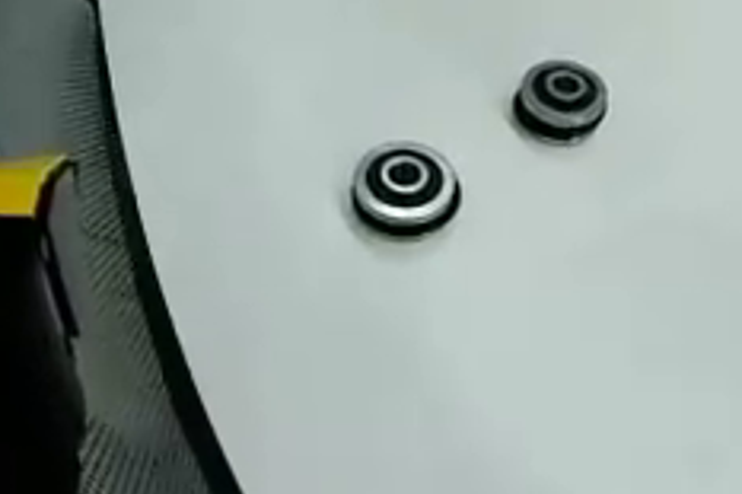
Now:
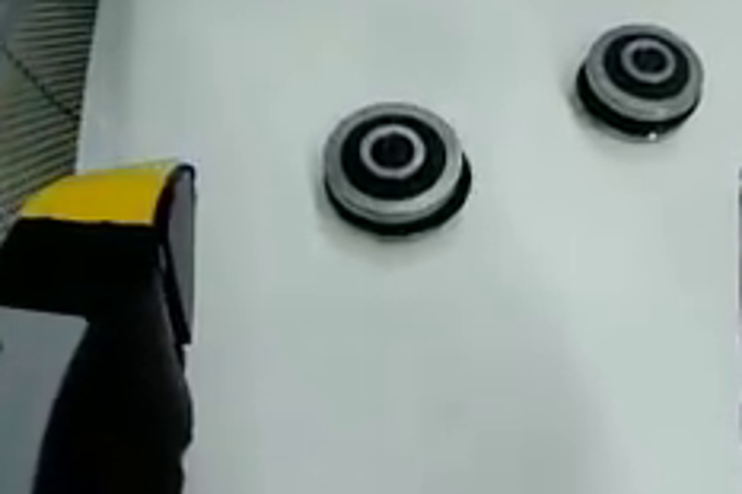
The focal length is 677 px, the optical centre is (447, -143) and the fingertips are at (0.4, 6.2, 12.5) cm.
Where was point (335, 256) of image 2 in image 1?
[366, 257]
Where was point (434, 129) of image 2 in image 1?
[430, 156]
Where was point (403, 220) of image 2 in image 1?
[417, 222]
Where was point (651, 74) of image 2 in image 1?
[568, 94]
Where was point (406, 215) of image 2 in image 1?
[418, 218]
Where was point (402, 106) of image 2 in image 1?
[403, 143]
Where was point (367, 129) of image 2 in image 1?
[383, 160]
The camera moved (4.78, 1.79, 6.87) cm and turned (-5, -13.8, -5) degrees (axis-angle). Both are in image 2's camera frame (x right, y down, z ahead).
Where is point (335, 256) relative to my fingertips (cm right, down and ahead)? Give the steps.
In image 1: (366, 257)
Lens distortion: large, but it has little effect on this depth
With the camera's turn undone = (366, 257) rotated by (5, 13.8, 5) degrees = (499, 178)
Parallax in x = 499 − 335 = 164 px
Pixels from centre = 499 − 447 = 52 px
Depth = (focal length × move right − pixels from centre × move ahead) ÷ parallax = (677 × 4.78 − 52 × 6.87) ÷ 164 = (3236.06 − 357.24) ÷ 164 = 2878.82 ÷ 164 = 17.6 cm
Right of the camera ≈ -3.3 cm
Down from the camera ≈ 12.0 cm
From the fingertips = (right, down, depth) − fingertips = (-3.3, 12.0, 17.6) − (0.4, 6.2, 12.5) = (-3.7, 5.8, 5.1) cm
Between the fingers? no
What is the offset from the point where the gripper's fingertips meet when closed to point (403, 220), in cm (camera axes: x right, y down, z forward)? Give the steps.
In image 1: (417, 222)
Lens distortion: large, but it has little effect on this depth
With the camera's turn undone = (417, 222) rotated by (5, 13.8, 5) degrees = (551, 156)
Parallax in x = 551 − 403 = 148 px
Pixels from centre = 551 − 447 = 104 px
Depth = (focal length × move right − pixels from centre × move ahead) ÷ parallax = (677 × 4.78 − 104 × 6.87) ÷ 148 = (3236.06 − 714.48) ÷ 148 = 2521.58 ÷ 148 = 17.0 cm
Right of the camera ≈ -1.2 cm
Down from the camera ≈ 10.1 cm
From the fingertips = (right, down, depth) − fingertips = (-1.2, 10.1, 17.0) − (0.4, 6.2, 12.5) = (-1.6, 3.9, 4.5) cm
Between the fingers? no
